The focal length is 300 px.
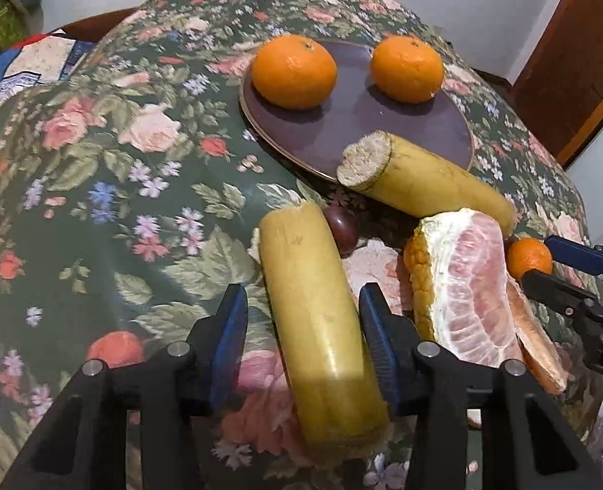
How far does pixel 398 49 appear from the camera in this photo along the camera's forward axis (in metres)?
0.203

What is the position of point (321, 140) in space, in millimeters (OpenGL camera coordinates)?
(14, 72, -200)

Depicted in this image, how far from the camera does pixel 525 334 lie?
126 mm

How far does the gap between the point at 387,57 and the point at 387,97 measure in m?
0.041

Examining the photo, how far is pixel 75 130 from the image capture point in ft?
0.496

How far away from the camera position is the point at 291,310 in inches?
4.37

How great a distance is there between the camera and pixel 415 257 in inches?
5.55

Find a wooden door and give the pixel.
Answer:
[598,46]

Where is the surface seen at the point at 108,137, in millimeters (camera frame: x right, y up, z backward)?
(-125, 66, -158)

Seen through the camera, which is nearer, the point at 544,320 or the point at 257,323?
the point at 257,323

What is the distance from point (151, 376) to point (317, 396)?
5.4cm

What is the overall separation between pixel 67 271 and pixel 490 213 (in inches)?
8.74

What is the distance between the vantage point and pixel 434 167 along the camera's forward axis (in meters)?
0.136

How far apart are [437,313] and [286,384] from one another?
0.070 metres

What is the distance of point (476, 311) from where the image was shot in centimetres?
11.7

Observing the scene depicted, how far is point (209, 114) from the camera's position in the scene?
191 millimetres

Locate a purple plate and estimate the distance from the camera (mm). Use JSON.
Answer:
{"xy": [343, 129], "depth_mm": 212}

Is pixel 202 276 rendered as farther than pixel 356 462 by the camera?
Yes

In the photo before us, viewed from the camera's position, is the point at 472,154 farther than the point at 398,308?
Yes
